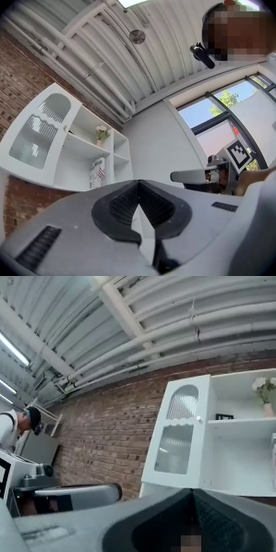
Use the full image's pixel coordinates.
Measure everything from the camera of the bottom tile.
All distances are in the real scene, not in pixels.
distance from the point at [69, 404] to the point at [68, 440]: 1.31 m
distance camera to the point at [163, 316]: 1.59 m
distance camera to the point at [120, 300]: 1.55 m
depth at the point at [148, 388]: 1.79 m
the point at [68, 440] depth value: 2.54 m
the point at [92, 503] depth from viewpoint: 0.18 m
